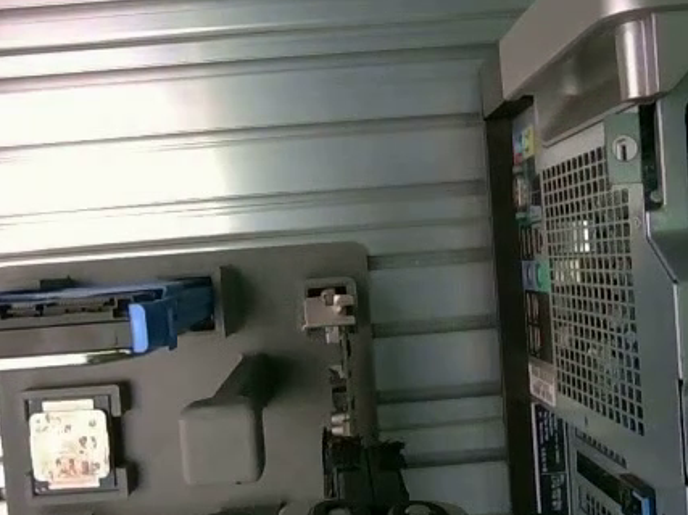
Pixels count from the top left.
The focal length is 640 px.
Tell me the distance between the camera and the chip. Tell me briefly.
That's 346 mm.
please estimate depth for the surface at (506, 440)
Tell me briefly.
I'd estimate 364 mm.
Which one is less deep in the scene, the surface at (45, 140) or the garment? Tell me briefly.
I can't tell, because I don't see any garment.
What depth would a depth sensor at the camera report for the tray at (269, 287)? Tell me briefly.
I'd estimate 367 mm.
What's the distance to the case from the camera position? Tell me briefly.
Close to 257 mm.
Check the photo: how much farther is the surface at (513, 276) than the drive at (28, 325)? Tell me briefly.
146 mm, approximately.
